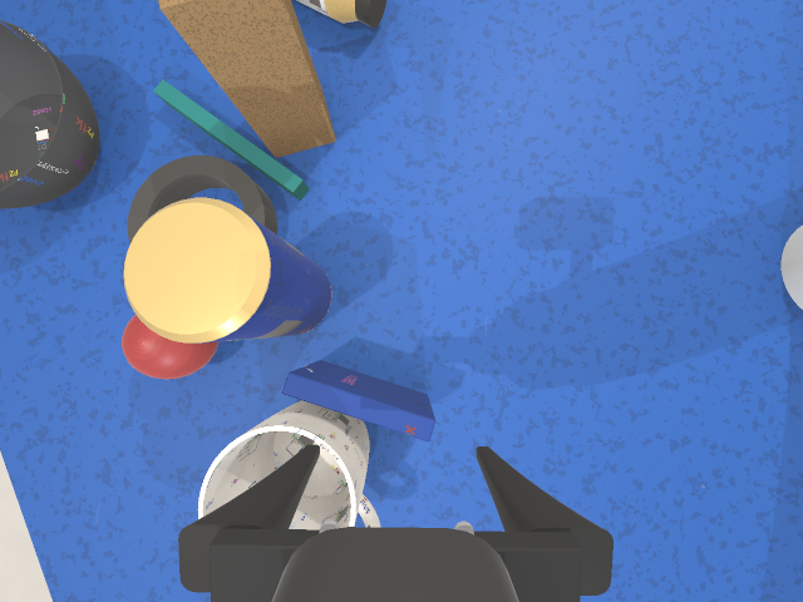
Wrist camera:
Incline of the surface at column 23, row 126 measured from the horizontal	0 degrees
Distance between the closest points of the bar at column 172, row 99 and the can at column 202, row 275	4.8cm
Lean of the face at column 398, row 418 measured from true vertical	89 degrees
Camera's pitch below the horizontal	85 degrees
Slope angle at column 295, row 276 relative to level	90 degrees
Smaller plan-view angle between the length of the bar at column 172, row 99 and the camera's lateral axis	36 degrees
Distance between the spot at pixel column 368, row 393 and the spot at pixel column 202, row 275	11.1cm
